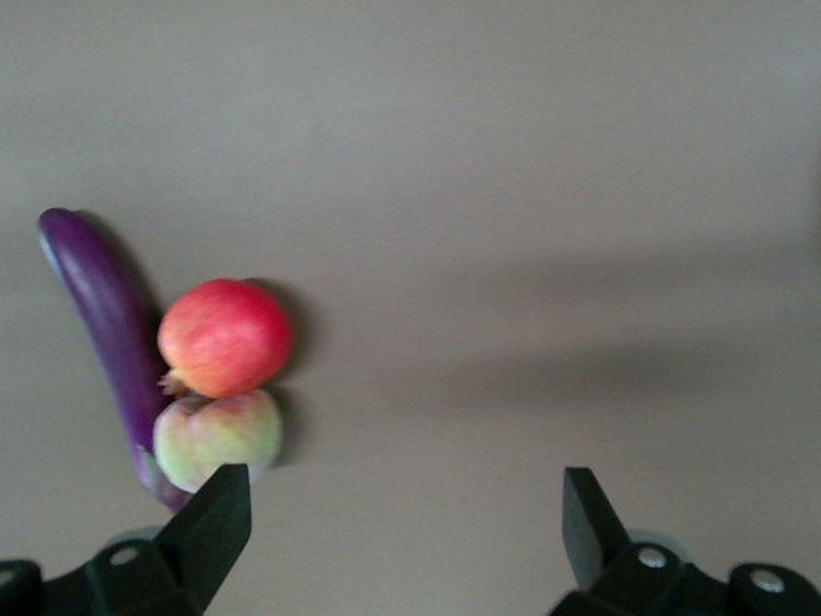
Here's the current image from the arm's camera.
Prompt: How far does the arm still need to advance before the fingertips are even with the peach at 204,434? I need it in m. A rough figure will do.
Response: 0.17 metres.

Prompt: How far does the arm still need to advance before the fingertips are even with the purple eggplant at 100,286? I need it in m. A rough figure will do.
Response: 0.20 metres.

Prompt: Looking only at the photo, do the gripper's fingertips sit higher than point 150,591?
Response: Yes.

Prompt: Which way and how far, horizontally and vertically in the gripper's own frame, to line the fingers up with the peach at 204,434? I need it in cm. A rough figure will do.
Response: Left: 14 centimetres and down: 5 centimetres.

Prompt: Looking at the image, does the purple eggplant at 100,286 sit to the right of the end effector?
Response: No.

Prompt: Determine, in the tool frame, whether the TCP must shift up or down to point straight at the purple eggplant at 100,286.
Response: Up.

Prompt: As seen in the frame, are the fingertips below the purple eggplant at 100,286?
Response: Yes.

